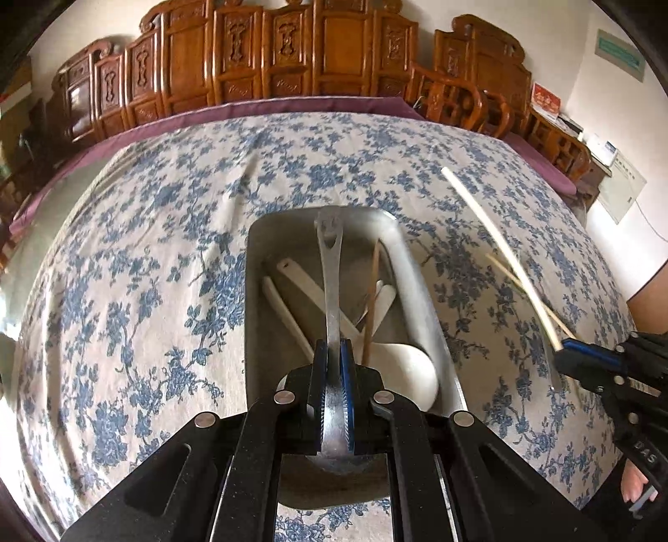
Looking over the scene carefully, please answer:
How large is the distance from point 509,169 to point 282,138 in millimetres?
499

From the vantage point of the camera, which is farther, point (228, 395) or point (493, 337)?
point (493, 337)

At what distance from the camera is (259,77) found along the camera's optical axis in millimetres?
820

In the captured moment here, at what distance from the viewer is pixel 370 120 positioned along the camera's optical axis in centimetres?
48.0

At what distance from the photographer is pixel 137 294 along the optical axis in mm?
208

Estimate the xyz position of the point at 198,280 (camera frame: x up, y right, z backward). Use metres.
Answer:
(0.003, -0.130, -0.222)

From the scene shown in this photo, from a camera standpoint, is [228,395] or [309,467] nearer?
[309,467]

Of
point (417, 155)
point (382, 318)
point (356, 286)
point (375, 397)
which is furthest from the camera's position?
point (417, 155)

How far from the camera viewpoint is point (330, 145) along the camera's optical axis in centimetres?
38.6

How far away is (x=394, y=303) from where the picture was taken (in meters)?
0.220

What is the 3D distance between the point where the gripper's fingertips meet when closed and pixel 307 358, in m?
0.067

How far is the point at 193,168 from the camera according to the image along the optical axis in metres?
0.336

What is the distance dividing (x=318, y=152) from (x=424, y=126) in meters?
0.320

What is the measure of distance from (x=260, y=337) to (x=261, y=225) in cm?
9.0

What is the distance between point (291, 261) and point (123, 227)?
25.8 cm

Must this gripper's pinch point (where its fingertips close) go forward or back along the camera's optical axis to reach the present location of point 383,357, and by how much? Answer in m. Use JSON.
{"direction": "forward", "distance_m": 0.049}

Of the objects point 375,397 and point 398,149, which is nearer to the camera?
point 375,397

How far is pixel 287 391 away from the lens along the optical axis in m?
0.083

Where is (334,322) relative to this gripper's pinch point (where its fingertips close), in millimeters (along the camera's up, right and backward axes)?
(14, 0, -2)

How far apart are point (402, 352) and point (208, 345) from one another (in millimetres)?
153

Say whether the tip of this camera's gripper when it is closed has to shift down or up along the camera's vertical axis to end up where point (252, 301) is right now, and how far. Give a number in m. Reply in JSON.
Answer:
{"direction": "up", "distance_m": 0.023}

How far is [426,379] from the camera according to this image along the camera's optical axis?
6.26 inches

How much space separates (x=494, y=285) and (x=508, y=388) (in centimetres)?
11.6

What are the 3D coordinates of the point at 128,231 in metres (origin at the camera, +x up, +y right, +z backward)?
(0.070, -0.272, -0.255)

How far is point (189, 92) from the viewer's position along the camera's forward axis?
0.784 m

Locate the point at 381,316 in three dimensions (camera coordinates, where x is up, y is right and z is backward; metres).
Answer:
(-0.027, 0.039, -0.209)

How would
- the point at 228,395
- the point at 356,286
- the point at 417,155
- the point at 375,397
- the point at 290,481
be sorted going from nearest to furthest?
the point at 375,397 < the point at 290,481 < the point at 228,395 < the point at 356,286 < the point at 417,155
